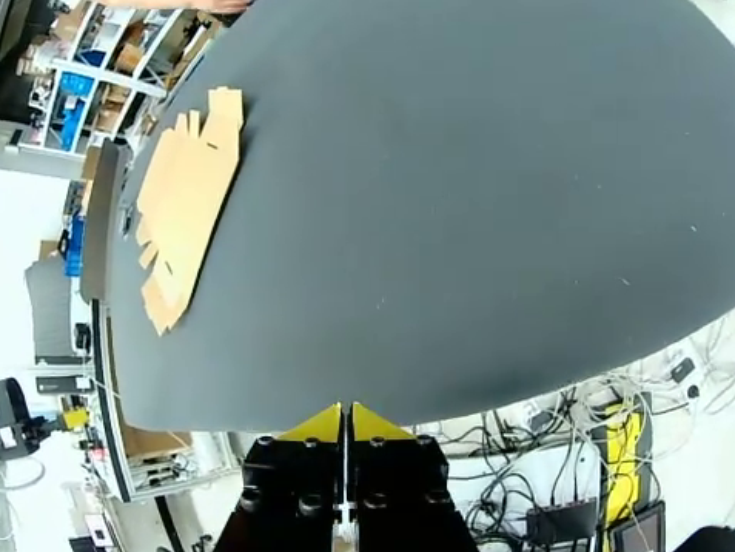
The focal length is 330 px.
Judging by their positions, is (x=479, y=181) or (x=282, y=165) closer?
(x=479, y=181)

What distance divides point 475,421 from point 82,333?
5.520 feet

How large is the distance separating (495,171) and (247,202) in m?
0.24

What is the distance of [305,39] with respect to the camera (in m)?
0.30

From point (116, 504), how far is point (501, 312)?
11.405 feet

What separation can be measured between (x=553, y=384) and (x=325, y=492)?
131mm

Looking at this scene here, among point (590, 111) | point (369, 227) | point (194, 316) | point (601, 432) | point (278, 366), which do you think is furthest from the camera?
point (601, 432)

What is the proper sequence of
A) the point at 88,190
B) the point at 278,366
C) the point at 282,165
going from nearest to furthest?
the point at 278,366
the point at 282,165
the point at 88,190

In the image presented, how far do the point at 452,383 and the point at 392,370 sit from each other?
0.04 metres

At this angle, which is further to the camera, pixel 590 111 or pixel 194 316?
pixel 194 316

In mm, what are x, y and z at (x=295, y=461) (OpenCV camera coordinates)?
(-19, 49, 74)

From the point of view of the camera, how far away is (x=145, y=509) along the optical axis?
1982 millimetres

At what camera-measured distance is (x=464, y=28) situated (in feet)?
0.62

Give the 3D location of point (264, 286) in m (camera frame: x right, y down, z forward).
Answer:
(-0.091, 0.008, 0.277)

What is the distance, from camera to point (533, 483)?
637 mm

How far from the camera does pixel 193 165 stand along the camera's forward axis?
415mm

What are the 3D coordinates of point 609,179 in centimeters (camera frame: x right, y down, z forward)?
(12.9, -5.3, 13.3)

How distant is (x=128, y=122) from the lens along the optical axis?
103.01 inches

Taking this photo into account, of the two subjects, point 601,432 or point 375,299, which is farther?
point 601,432

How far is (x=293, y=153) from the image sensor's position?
0.28 metres

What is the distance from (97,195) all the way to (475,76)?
7.765 ft

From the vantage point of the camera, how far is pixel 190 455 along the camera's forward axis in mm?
1453

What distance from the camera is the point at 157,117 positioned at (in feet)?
6.85
